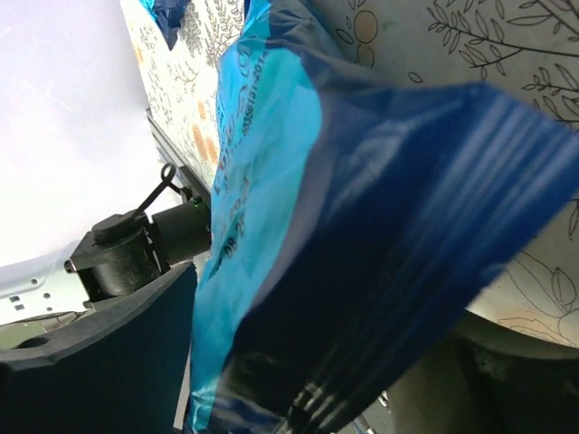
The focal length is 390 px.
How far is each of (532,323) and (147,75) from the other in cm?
54.7

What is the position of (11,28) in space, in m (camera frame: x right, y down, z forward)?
(-0.371, -0.252, 0.513)

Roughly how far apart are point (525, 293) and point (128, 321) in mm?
111

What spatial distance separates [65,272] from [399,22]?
1.235ft

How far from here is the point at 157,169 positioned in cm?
72.1

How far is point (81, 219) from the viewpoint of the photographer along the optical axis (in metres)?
0.688

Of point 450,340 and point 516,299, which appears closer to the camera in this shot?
point 450,340

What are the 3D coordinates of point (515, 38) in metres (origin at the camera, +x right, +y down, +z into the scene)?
(0.054, -0.043, 0.095)

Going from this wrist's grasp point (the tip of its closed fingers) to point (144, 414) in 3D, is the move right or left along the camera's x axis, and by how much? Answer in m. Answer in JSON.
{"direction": "left", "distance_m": 0.032}

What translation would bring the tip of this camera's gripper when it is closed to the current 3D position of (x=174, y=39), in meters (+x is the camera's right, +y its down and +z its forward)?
(-0.093, -0.168, 0.175)

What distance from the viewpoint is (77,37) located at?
0.556 m

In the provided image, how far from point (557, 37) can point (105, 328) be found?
0.384ft

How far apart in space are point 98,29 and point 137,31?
0.113m

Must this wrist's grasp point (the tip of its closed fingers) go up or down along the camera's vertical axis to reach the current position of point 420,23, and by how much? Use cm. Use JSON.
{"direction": "up", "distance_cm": 7.8}

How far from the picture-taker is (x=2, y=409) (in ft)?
0.166

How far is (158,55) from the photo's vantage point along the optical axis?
436 mm

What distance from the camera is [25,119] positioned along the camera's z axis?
0.571 m

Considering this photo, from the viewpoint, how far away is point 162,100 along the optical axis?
508 mm

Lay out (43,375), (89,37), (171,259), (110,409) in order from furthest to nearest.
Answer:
(89,37)
(171,259)
(110,409)
(43,375)

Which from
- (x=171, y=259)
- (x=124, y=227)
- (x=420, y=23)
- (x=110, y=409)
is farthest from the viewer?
(x=171, y=259)

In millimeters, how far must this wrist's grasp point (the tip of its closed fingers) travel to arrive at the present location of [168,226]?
303

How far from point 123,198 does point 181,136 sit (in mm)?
297

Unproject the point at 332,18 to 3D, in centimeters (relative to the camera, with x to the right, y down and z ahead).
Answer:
(1.7, -7.7, 15.2)

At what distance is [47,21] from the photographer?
52.9cm

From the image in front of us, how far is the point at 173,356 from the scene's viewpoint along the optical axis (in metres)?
0.115

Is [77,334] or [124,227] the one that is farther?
[124,227]

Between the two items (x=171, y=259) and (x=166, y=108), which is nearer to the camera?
(x=171, y=259)
